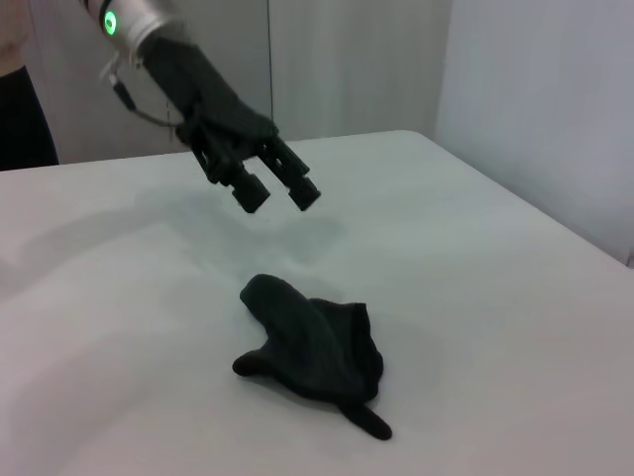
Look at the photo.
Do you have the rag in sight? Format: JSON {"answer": true}
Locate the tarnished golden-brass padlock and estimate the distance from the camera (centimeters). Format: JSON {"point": null, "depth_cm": null}
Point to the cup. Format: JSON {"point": null}
